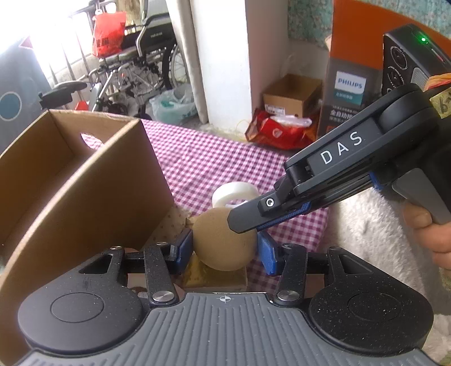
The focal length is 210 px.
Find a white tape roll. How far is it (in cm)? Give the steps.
Location: (234, 194)
Endpoints: (212, 203), (253, 184)
Size in the image = sqrt((253 - 212)^2 + (203 - 184)^2) = 45 px
Real size: about 4.3 cm
Distance = focal length * real size / size in the image = 210 * 4.3 / 45 = 20.1 cm
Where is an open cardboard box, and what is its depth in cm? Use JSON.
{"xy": [84, 180], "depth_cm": 12.7}
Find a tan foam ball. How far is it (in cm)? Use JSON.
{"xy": [224, 239], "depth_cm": 12.9}
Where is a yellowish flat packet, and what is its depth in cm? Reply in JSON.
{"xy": [217, 277], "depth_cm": 13.8}
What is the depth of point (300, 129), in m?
0.89
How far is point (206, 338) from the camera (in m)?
0.04
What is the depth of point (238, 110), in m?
0.99
